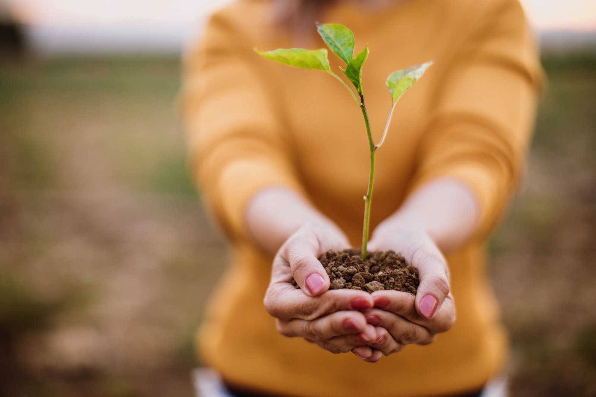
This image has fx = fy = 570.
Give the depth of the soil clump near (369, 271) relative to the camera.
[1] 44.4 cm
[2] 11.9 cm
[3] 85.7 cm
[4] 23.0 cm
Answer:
[1] 44.4 cm
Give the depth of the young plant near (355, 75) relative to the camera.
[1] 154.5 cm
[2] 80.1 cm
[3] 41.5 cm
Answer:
[3] 41.5 cm
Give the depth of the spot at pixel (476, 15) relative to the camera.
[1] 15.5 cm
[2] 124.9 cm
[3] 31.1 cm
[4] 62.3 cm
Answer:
[4] 62.3 cm
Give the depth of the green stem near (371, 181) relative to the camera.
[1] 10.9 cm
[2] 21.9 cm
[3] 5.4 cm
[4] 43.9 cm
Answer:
[4] 43.9 cm
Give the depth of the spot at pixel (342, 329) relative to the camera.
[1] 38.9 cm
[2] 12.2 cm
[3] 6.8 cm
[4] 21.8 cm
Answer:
[1] 38.9 cm
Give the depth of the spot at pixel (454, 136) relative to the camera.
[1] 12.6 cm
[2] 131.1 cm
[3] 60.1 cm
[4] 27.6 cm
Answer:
[3] 60.1 cm
